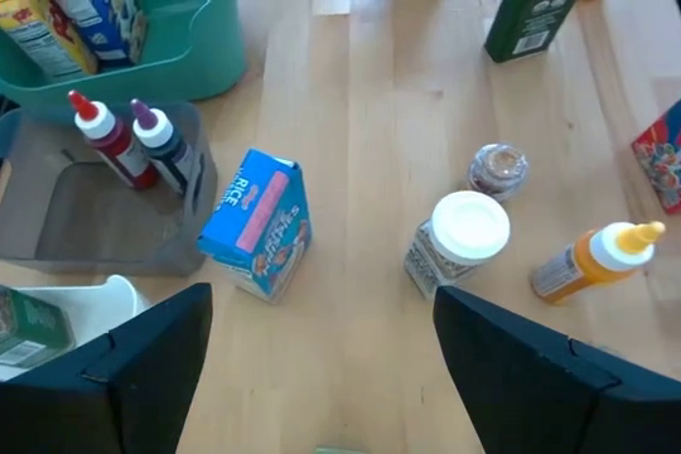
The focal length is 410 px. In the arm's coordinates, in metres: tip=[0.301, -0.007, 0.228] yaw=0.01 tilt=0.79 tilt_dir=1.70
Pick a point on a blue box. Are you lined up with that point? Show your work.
Blue box: pixel (256, 227)
Spot straight below the gripper: (332, 382)
Gap right in the picture ≈ -0.040 m
Gap up in the picture ≈ 0.076 m
Picture right, in the arm's axes = (cos(yaw), sin(yaw)) = (cos(0.01), sin(0.01)) = (1.000, 0.010)
Picture up, in the arm's axes = (-sin(yaw), cos(yaw)) = (-0.010, 1.000)
Move = gap right · picture right + gap up · picture up = -0.040 · (1.000, 0.010) + 0.076 · (-0.010, 1.000) = (-0.041, 0.076) m
Goal = tip + move = (0.301, -0.007) + (-0.041, 0.076) = (0.260, 0.069) m
Length of the move = √((-0.041)² + 0.076²) = 0.086 m
Lined up (within 0.02 m)? 0.086 ≥ 0.02, so no
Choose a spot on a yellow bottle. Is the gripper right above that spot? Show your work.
Yellow bottle: pixel (595, 257)
Spot straight below the gripper: (332, 382)
Gap right in the picture ≈ 0.167 m
Gap up in the picture ≈ 0.062 m
Picture right, in the arm's axes = (cos(yaw), sin(yaw)) = (cos(0.01), sin(0.01)) = (1.000, 0.010)
Picture up, in the arm's axes = (-sin(yaw), cos(yaw)) = (-0.010, 1.000)
Move = gap right · picture right + gap up · picture up = 0.167 · (1.000, 0.010) + 0.062 · (-0.010, 1.000) = (0.166, 0.064) m
Goal = tip + move = (0.301, -0.007) + (0.166, 0.064) = (0.467, 0.057) m
Length of the move = √(0.166² + 0.064²) = 0.178 m
Lined up (within 0.02 m)? 0.178 ≥ 0.02, so no
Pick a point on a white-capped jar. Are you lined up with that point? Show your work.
White-capped jar: pixel (463, 240)
Spot straight below the gripper: (332, 382)
Gap right in the picture ≈ 0.083 m
Gap up in the picture ≈ 0.069 m
Picture right, in the arm's axes = (cos(yaw), sin(yaw)) = (cos(0.01), sin(0.01)) = (1.000, 0.010)
Picture up, in the arm's axes = (-sin(yaw), cos(yaw)) = (-0.010, 1.000)
Move = gap right · picture right + gap up · picture up = 0.083 · (1.000, 0.010) + 0.069 · (-0.010, 1.000) = (0.082, 0.070) m
Goal = tip + move = (0.301, -0.007) + (0.082, 0.070) = (0.383, 0.063) m
Length of the move = √(0.082² + 0.070²) = 0.108 m
Lined up (within 0.02 m)? 0.108 ≥ 0.02, so no
